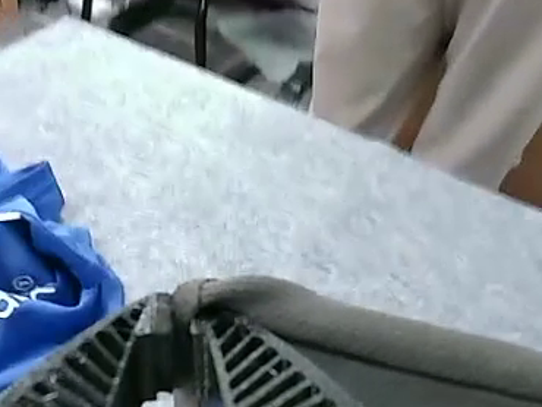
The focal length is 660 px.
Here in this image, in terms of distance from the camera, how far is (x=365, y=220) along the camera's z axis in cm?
52.9

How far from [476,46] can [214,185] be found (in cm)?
37.7

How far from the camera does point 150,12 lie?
2012mm

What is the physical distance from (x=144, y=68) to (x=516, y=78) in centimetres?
40.5

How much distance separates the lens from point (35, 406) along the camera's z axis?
9.2cm

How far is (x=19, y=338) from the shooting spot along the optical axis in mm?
388

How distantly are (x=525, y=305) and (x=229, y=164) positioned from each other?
0.814 ft

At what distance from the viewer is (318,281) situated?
48.0 centimetres

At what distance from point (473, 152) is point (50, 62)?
0.499m

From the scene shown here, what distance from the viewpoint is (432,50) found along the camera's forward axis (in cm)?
82.0

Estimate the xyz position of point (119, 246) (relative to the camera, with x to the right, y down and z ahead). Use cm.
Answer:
(-11.2, 3.2, 48.6)

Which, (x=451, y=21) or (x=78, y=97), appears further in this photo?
(x=451, y=21)

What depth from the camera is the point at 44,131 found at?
576mm

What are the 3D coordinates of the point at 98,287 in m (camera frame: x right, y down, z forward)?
(-0.113, 0.056, 0.432)

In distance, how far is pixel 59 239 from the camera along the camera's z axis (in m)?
0.419

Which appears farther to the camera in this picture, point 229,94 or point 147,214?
point 229,94

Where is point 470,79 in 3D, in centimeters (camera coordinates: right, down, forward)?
(22.6, -14.1, 78.4)

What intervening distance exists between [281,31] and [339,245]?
1666mm

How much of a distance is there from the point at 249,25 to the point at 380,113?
51.30 inches

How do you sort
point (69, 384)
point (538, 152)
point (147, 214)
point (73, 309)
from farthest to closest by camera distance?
point (538, 152), point (147, 214), point (73, 309), point (69, 384)

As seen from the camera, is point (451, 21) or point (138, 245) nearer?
point (138, 245)

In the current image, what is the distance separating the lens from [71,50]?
2.230 feet

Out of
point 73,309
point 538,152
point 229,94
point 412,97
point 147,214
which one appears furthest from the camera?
point 538,152
